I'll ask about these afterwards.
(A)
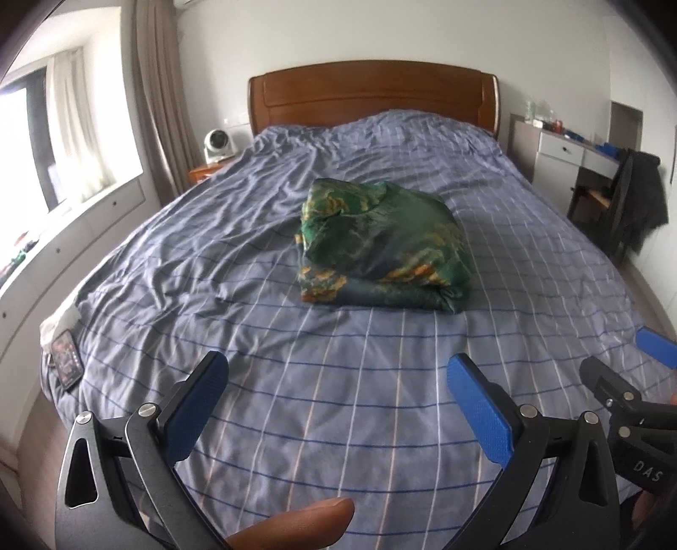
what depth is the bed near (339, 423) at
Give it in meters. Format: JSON {"result_m": 0.26}
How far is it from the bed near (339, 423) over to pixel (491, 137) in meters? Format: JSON {"result_m": 1.69}
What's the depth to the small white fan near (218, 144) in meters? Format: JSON {"result_m": 1.86}
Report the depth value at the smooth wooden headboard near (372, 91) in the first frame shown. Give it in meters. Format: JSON {"result_m": 1.51}
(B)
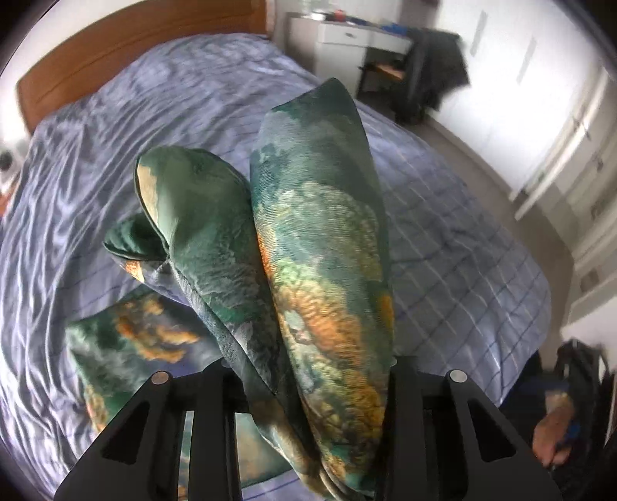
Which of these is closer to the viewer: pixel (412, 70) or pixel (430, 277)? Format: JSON {"result": "pixel (430, 277)"}
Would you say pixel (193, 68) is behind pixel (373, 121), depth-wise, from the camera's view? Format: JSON {"result": true}
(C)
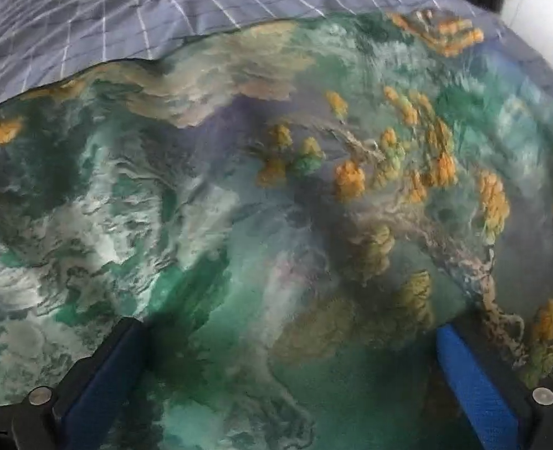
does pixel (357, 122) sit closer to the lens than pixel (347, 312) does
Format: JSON {"result": false}
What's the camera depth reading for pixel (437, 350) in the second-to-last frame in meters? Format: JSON {"result_m": 0.27}
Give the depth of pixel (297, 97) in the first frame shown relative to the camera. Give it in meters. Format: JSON {"result_m": 1.60}
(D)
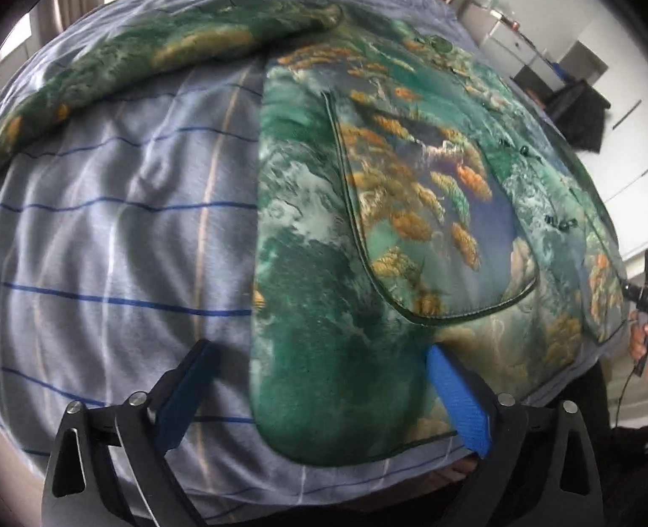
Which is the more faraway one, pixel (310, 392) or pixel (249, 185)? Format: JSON {"result": "pixel (249, 185)"}
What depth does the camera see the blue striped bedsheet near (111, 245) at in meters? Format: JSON {"result_m": 0.10}
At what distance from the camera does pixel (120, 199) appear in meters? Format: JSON {"result_m": 0.11}
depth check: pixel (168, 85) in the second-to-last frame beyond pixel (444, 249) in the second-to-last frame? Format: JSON {"result": true}
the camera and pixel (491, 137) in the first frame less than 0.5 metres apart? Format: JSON {"result": false}
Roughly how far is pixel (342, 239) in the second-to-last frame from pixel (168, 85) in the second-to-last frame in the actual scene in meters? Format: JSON {"result_m": 0.13}
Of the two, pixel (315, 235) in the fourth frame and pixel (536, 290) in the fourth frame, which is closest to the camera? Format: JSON {"result": "pixel (315, 235) in the fourth frame"}
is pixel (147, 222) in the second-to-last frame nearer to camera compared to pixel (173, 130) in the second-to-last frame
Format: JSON {"result": true}
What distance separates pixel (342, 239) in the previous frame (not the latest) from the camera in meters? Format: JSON {"result_m": 0.13}
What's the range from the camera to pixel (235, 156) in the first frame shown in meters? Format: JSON {"result_m": 1.91}
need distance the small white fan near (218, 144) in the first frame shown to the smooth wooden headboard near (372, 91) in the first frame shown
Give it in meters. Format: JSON {"result_m": 1.32}
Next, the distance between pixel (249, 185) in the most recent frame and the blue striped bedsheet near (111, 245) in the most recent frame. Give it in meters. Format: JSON {"result_m": 0.08}
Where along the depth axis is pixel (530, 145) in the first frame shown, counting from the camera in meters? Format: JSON {"result_m": 1.33}
